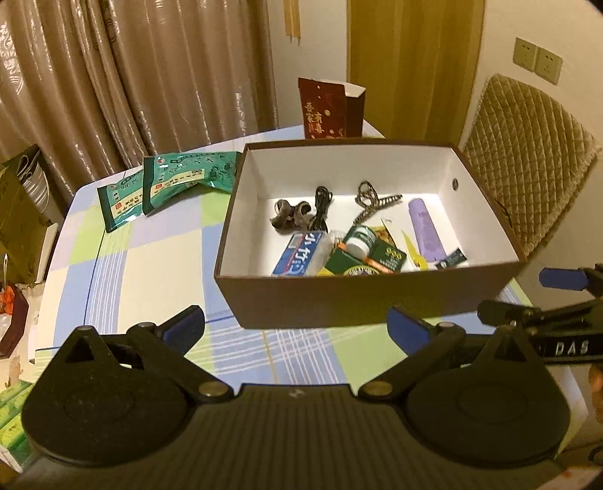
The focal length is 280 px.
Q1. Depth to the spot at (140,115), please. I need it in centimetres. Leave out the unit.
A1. 109.1

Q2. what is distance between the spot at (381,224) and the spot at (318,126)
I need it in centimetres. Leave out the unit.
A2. 22.2

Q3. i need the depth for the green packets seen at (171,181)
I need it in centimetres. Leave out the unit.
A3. 44.8

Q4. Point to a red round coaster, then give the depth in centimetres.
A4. no red round coaster in view

